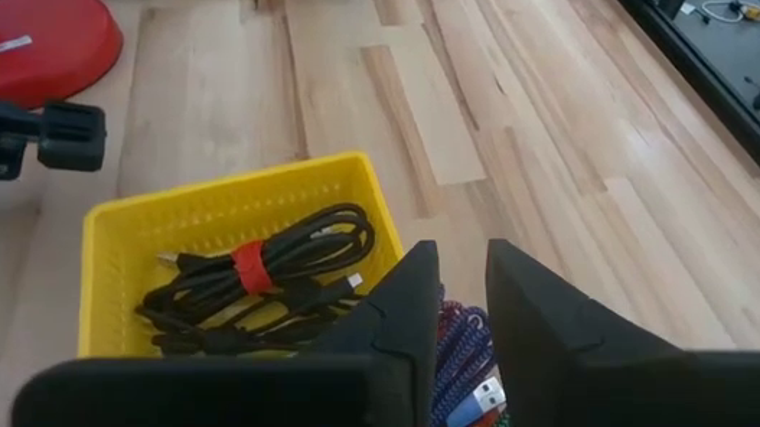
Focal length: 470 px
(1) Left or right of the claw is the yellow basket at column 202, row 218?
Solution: left
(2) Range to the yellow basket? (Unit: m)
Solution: 0.273
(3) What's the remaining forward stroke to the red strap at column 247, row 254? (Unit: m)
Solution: 0.128
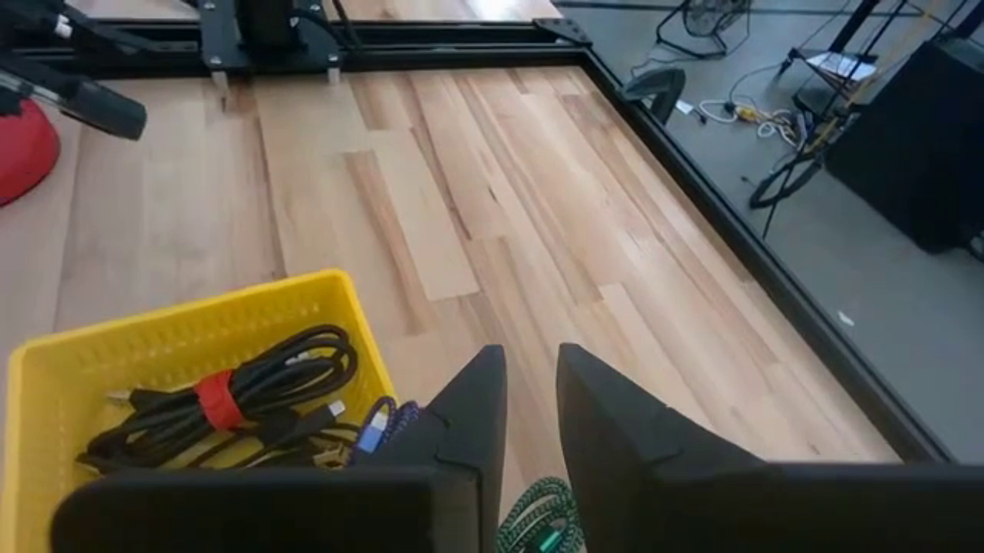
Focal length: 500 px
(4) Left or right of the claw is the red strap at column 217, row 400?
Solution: left
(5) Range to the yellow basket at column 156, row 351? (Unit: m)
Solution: 0.257
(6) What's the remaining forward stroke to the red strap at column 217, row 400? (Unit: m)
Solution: 0.111
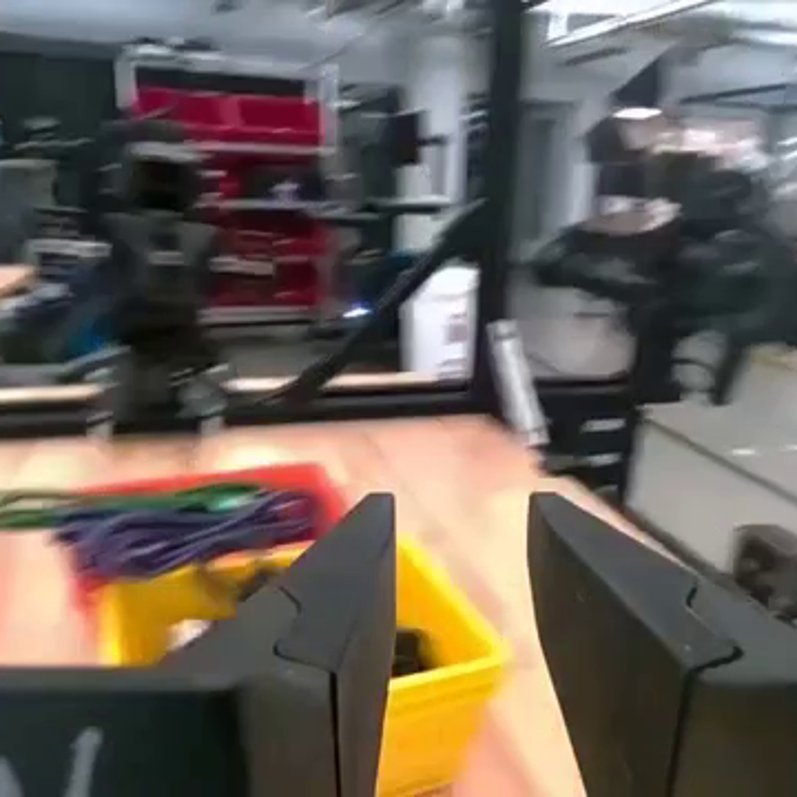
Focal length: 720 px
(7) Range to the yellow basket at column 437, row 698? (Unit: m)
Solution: 0.274
